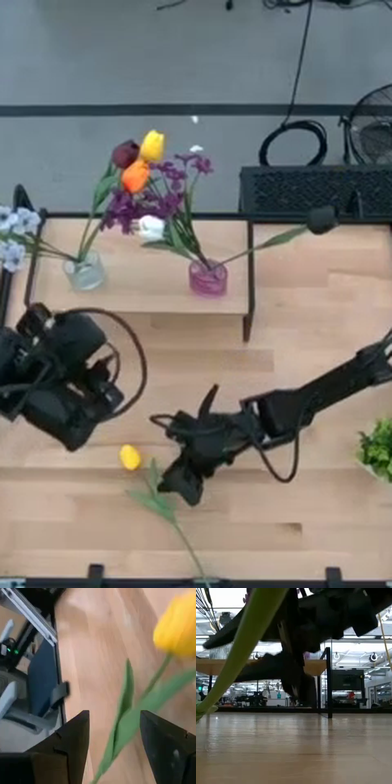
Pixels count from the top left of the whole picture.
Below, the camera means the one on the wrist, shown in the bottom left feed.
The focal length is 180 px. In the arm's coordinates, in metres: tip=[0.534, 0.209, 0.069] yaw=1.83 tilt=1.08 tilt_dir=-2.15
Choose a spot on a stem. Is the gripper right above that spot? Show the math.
Stem: at (118, 727)
Spot straight below the gripper: (170, 725)
Offset right in the picture ~ -0.035 m
Offset up in the picture ~ 0.000 m
Picture right, in the arm's axes = (cos(yaw), sin(yaw)) = (cos(1.83), sin(1.83)) = (-0.256, 0.967)
Picture up, in the arm's axes = (-sin(yaw), cos(yaw)) = (-0.967, -0.256)
Move = offset right * picture right + offset up * picture up = -0.035 * (-0.256, 0.967) + 0.000 * (-0.967, -0.256) = (0.009, -0.034) m
Goal = tip + move = (0.534, 0.209) + (0.009, -0.034) = (0.543, 0.175) m
Length of the move = sqrt(0.009**2 + (-0.034)**2) = 0.035 m
Lined up (within 0.02 m)? 0.035 >= 0.02, so no
